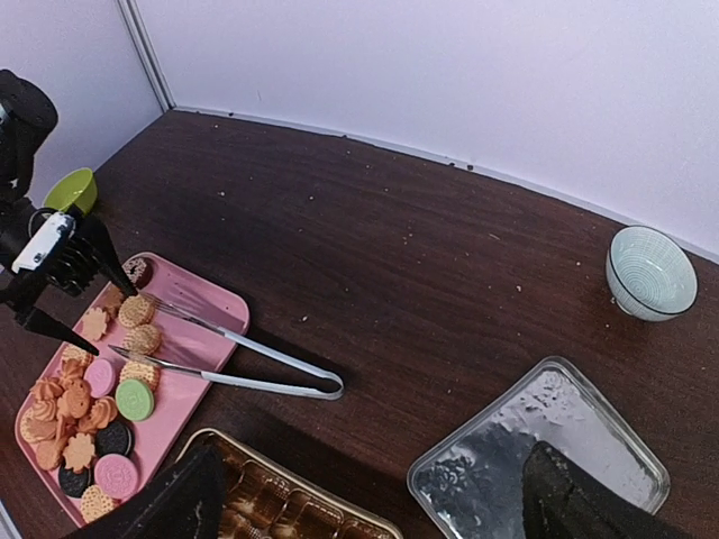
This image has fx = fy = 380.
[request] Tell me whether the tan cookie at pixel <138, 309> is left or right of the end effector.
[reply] Left.
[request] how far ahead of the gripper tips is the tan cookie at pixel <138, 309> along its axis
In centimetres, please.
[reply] Approximately 27.3 cm.
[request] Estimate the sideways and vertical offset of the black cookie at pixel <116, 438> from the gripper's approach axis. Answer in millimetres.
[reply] 247 mm to the left, then 185 mm down.
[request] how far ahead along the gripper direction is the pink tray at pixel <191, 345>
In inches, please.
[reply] Approximately 9.5 in.
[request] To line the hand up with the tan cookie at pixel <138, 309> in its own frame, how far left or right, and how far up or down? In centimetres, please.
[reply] 26.6 cm to the left, then 11.4 cm down.
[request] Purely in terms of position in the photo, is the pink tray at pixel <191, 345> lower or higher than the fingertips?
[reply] Higher.
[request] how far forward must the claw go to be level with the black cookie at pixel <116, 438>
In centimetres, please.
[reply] Approximately 13.8 cm.
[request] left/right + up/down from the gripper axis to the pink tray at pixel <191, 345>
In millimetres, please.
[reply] 185 mm to the left, then 136 mm down.
